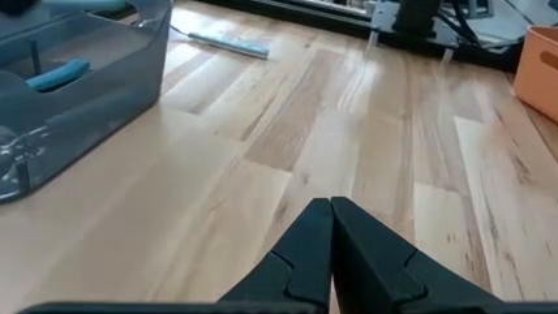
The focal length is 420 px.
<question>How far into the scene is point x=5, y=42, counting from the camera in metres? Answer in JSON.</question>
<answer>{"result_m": 0.359}</answer>
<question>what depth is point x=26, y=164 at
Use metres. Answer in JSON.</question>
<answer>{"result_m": 0.237}</answer>
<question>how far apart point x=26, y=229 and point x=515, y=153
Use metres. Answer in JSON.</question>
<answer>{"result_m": 0.383}</answer>
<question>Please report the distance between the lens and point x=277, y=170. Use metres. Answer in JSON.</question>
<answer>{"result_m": 0.304}</answer>
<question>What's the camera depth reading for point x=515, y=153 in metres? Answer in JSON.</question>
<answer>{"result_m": 0.378}</answer>
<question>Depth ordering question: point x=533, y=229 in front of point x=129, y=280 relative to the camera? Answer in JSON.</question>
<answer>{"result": false}</answer>
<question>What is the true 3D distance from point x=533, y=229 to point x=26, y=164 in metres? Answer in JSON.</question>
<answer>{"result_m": 0.323}</answer>
